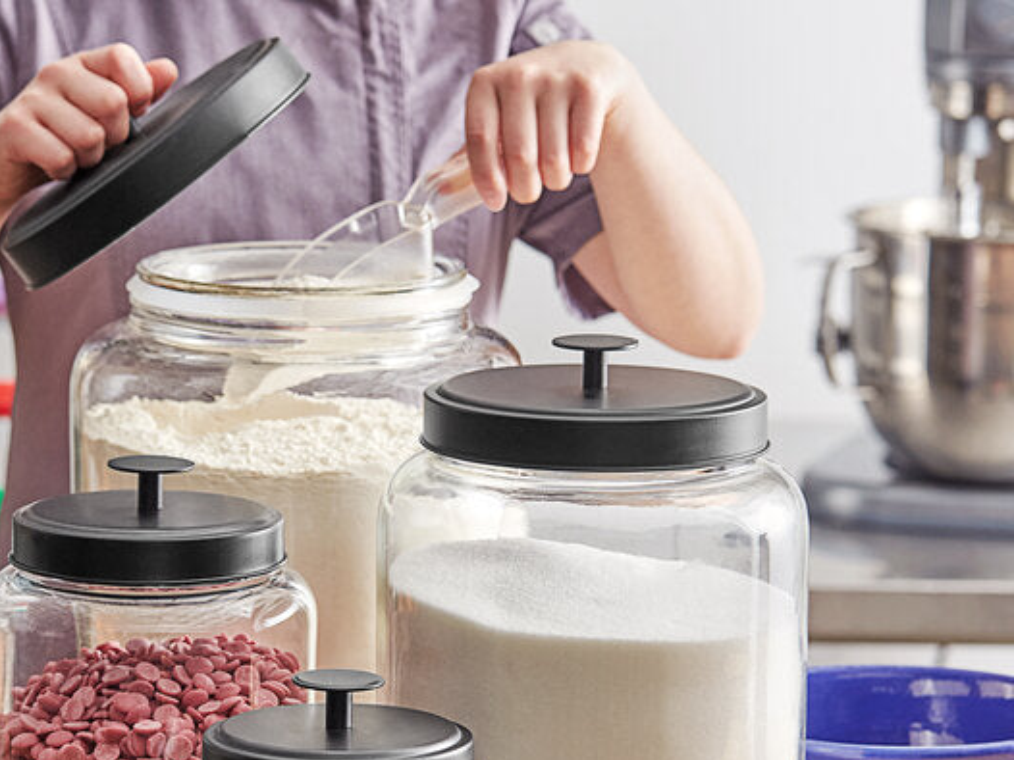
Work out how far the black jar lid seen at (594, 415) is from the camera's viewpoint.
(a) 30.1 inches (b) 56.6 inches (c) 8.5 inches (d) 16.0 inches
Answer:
(b) 56.6 inches
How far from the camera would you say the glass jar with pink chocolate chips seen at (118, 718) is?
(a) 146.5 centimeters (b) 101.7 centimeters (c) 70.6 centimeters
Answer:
(a) 146.5 centimeters
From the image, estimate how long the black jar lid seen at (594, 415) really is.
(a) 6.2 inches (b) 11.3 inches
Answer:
(a) 6.2 inches
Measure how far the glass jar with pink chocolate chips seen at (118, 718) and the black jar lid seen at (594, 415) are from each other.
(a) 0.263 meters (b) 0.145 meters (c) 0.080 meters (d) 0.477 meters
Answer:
(a) 0.263 meters
